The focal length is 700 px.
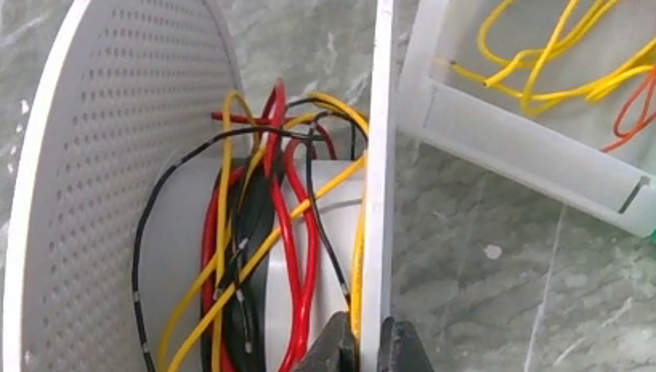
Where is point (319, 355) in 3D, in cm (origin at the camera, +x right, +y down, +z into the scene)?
(-0.1, 2.9, 11.8)

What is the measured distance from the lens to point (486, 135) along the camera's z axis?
0.933 ft

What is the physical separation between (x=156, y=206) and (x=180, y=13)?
0.053 m

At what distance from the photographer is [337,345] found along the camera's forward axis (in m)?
0.122

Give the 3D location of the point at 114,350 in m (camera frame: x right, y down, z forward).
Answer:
(-0.049, 0.039, 0.165)

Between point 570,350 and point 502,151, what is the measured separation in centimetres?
9.8

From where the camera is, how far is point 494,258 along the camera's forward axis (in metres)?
0.315

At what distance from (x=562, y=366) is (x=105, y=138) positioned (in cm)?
22.9

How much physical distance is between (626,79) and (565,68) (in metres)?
0.029

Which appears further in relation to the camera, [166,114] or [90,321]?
[166,114]

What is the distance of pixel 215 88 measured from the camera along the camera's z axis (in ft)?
0.756

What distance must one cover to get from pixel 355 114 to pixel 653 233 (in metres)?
0.136

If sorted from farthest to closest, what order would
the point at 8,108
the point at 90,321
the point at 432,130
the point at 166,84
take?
1. the point at 8,108
2. the point at 432,130
3. the point at 166,84
4. the point at 90,321

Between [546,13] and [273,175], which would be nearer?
[273,175]

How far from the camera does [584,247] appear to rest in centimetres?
30.9

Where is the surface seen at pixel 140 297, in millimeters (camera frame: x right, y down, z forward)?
(-47, 29, 181)

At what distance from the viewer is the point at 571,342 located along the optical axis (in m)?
0.303

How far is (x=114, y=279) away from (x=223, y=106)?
85 millimetres

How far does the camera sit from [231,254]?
208mm

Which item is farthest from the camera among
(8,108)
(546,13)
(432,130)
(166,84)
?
(8,108)

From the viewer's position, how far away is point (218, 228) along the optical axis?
0.207 metres

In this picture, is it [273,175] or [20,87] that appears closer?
[273,175]

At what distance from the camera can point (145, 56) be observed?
179 millimetres
